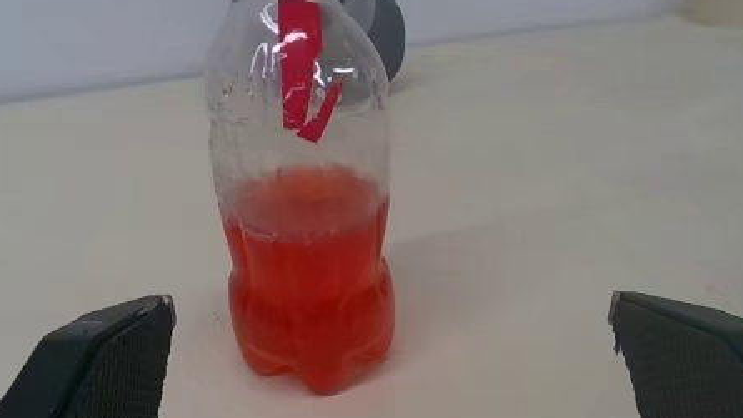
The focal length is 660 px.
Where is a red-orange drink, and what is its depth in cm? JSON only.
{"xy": [305, 227], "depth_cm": 20.6}
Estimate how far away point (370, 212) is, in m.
0.21
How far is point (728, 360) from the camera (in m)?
0.07
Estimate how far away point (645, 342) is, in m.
0.09
